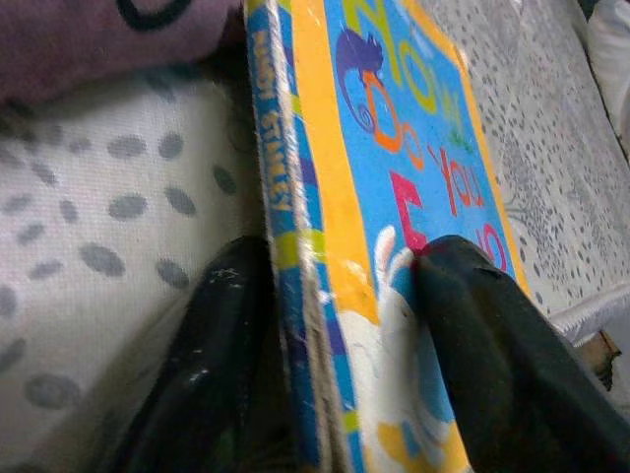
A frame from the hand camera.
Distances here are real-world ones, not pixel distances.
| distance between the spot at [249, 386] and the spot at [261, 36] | 7.4 centimeters |
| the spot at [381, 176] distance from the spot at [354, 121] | 1.7 centimeters |
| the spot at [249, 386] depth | 7.1 centimeters |
